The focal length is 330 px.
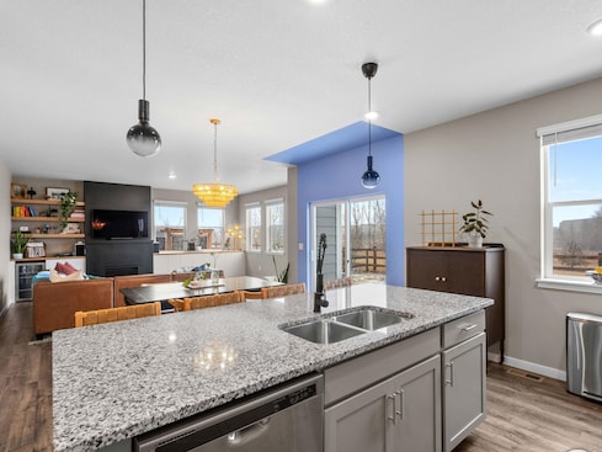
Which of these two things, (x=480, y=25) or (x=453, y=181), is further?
(x=453, y=181)

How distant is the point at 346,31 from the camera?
2182 mm

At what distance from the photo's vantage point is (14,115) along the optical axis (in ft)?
12.3

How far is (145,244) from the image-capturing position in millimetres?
8413

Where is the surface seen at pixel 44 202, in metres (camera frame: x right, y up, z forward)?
(-5.60, 0.50, 7.55)

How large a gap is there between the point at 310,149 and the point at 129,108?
247 cm

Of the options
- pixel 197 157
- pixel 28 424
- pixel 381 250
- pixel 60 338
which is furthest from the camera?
pixel 197 157

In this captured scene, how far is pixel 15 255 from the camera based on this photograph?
23.3ft

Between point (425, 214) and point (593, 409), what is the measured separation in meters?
2.35

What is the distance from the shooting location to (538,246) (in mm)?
3051

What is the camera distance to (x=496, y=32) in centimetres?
215

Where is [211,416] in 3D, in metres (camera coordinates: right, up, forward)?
(-0.26, -0.55, 0.95)

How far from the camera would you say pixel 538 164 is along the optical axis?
10.1 feet

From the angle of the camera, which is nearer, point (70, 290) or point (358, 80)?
point (358, 80)

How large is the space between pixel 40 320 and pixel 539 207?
5859 mm

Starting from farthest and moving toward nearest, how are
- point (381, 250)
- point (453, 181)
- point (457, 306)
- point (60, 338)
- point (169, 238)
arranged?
1. point (169, 238)
2. point (381, 250)
3. point (453, 181)
4. point (457, 306)
5. point (60, 338)

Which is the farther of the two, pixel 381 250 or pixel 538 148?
pixel 381 250

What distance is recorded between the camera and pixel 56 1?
77.5 inches

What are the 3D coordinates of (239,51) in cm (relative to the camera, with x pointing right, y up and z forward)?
(-44, 126, 245)

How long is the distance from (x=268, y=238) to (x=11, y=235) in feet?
18.1

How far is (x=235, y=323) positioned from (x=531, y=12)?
2.48 metres

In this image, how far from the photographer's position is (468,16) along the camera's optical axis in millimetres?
2013

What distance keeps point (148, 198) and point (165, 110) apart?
567cm
